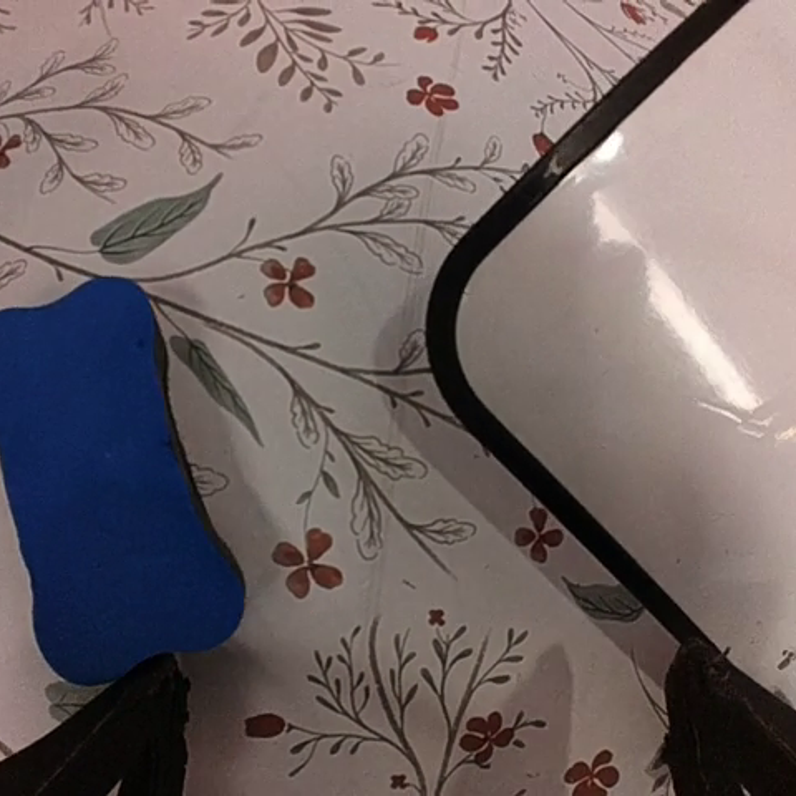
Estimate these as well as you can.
fingertip centering move for the blue eraser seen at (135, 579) (m; positive means left and up) = [+0.05, +0.02]
estimated depth of the blue eraser (m) = 0.08
